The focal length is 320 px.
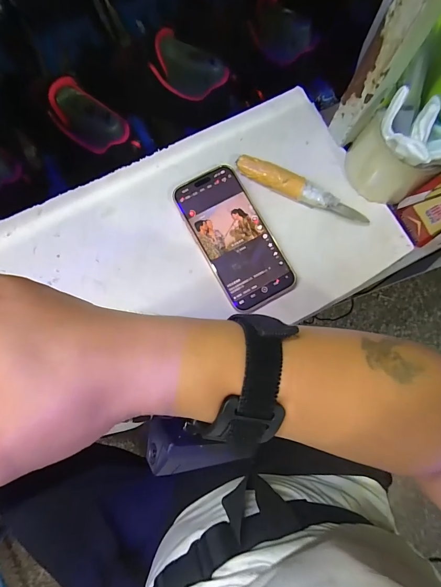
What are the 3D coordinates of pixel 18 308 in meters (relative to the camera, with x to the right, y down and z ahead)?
(-0.088, 0.007, 0.140)

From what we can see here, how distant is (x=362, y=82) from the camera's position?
0.320 meters

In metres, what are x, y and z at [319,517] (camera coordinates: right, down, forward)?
(0.101, 0.230, 0.328)

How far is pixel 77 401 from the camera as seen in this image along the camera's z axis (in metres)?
0.131

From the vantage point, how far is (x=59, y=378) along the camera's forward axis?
0.429ft

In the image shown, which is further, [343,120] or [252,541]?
[343,120]

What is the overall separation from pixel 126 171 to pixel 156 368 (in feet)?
1.054

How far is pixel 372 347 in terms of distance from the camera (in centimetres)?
19.0

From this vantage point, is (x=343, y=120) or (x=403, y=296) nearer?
(x=343, y=120)

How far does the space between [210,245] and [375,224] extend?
0.197 metres

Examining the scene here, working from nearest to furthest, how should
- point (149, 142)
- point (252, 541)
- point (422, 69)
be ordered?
1. point (252, 541)
2. point (422, 69)
3. point (149, 142)

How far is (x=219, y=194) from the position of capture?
0.373 m

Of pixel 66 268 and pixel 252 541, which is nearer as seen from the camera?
pixel 252 541

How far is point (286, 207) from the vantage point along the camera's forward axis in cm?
38.9

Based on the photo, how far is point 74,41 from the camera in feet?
1.573

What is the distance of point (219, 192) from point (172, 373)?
0.277 m

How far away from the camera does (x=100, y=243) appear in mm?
377

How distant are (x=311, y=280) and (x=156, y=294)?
178 mm

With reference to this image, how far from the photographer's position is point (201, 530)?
0.324 meters

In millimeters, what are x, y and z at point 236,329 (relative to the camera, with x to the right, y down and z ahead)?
(8, 19, 168)

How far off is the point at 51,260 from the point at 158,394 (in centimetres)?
29.5

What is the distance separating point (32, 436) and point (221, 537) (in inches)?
10.67

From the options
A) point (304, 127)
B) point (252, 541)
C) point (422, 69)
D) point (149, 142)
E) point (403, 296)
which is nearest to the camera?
point (252, 541)
